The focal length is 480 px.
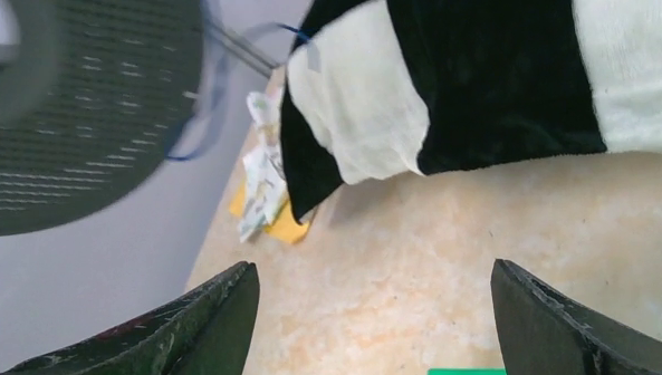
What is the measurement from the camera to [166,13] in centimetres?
21.0

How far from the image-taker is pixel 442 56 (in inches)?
12.84

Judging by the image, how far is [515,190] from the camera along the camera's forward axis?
417 millimetres

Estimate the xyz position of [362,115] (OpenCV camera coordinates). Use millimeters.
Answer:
(28, -61, 411)

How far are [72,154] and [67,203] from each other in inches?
1.05

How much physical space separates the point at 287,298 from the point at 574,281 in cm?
36.1

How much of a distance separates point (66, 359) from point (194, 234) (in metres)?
0.867

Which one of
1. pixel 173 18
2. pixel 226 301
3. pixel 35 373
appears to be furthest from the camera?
pixel 173 18

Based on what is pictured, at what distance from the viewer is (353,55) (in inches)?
15.41

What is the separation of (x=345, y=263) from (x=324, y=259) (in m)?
0.040

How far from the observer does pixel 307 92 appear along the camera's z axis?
44.9 centimetres

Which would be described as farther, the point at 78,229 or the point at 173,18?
the point at 78,229

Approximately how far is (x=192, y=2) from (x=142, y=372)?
17.2 cm

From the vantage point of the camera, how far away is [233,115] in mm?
985

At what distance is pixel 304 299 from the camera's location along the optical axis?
0.580 meters

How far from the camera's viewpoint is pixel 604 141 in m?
0.269

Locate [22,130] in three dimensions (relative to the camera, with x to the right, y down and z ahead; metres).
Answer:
(-0.129, -0.024, 0.220)

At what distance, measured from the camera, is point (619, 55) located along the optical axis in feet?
0.794

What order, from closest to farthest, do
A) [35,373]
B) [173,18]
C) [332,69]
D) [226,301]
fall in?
[35,373], [226,301], [173,18], [332,69]

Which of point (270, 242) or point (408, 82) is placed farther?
point (270, 242)

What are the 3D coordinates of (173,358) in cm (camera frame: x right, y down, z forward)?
(-2.9, 3.2, 9.1)

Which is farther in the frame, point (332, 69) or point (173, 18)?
point (332, 69)
